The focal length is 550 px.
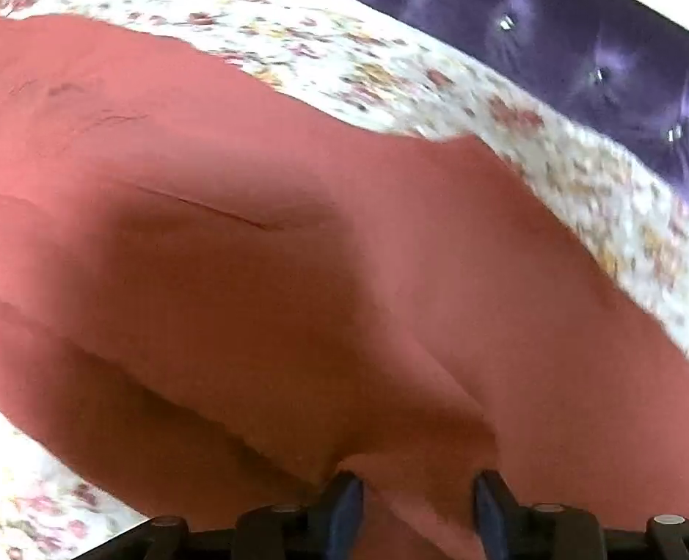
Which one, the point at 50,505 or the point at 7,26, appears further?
the point at 7,26

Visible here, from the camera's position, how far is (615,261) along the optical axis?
33.9cm

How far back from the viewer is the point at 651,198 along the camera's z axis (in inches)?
17.29

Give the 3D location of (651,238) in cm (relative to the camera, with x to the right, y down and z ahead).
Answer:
(24.2, -4.0, 38.9)

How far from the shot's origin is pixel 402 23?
47.8 cm

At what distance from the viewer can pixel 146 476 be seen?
0.144m

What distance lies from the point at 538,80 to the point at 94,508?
0.504 m

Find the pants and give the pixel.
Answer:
(248, 221)

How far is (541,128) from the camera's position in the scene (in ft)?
1.414

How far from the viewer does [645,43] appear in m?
0.431

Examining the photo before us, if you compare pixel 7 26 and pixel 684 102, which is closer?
pixel 7 26

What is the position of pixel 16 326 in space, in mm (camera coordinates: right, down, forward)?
(-110, 11, 158)

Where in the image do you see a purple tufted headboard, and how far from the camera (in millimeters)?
(572, 37), 454 millimeters

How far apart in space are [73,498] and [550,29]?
1.699 ft

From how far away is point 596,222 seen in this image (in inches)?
14.34

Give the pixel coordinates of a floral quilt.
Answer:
(682,250)

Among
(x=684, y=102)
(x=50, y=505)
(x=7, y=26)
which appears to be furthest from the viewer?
(x=684, y=102)

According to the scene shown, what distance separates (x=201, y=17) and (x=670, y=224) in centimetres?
42.8

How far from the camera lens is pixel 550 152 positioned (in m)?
0.410

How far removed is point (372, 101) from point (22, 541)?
1.049 feet
